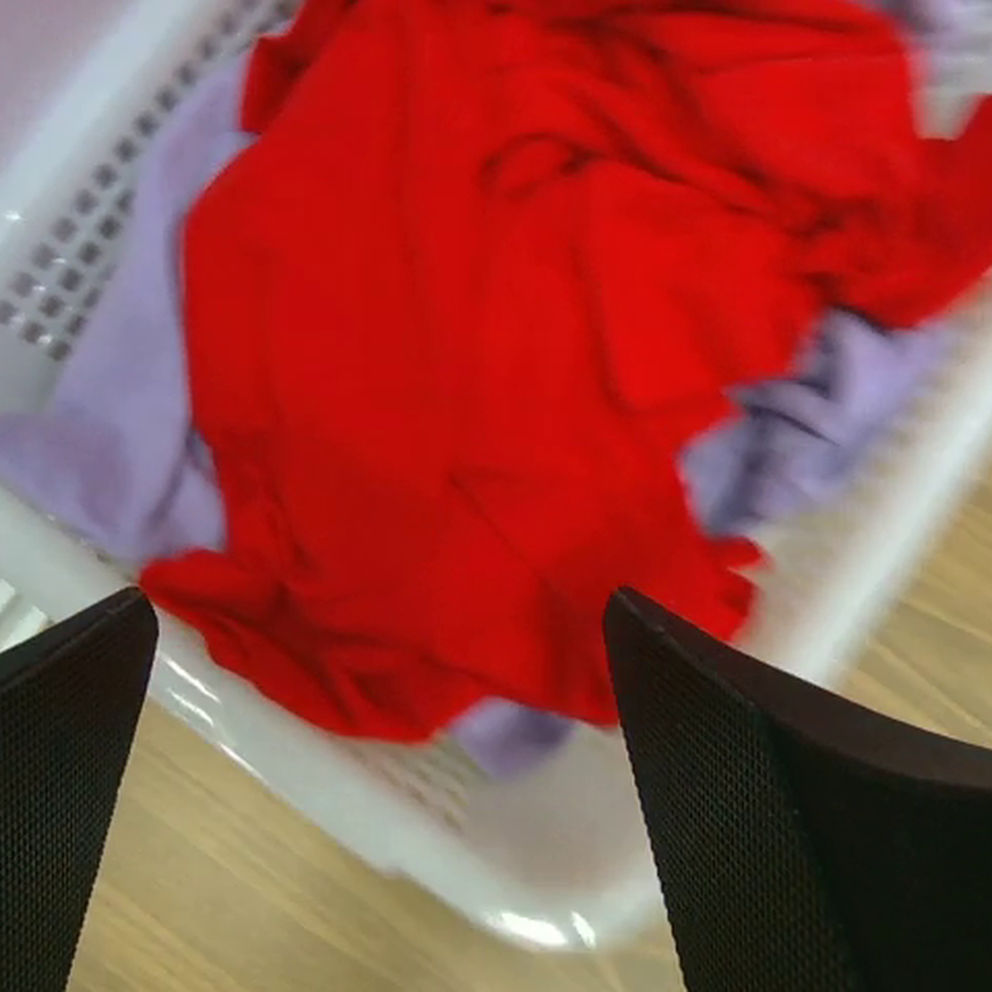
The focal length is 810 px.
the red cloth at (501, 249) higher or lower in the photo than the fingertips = Higher
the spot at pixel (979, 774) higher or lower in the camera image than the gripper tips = Lower
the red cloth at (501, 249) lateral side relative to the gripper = Right
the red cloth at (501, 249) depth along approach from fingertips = 123 mm
